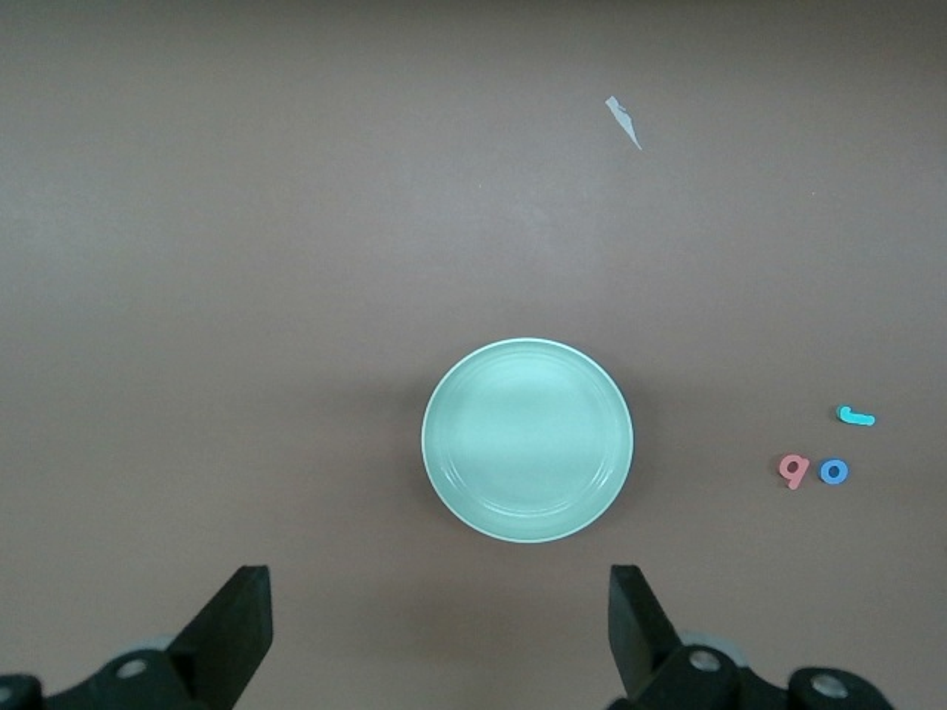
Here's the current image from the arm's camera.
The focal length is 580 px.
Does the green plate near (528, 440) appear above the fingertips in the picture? Yes.
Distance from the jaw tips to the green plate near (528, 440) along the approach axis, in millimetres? About 394 millimeters.
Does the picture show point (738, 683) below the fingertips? Yes.
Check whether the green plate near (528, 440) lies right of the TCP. Yes
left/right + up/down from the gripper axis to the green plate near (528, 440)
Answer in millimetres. 59 millimeters right / 49 millimeters down.
